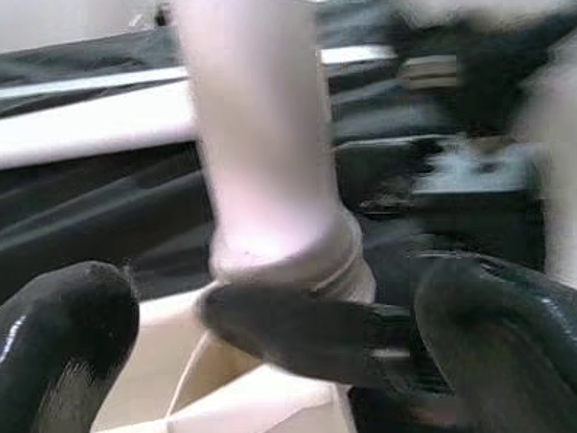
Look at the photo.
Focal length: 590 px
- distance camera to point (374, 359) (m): 0.127
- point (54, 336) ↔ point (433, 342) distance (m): 0.056
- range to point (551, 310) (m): 0.072
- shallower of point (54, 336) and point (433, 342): point (54, 336)
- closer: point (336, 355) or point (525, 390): point (525, 390)
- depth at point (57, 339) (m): 0.068
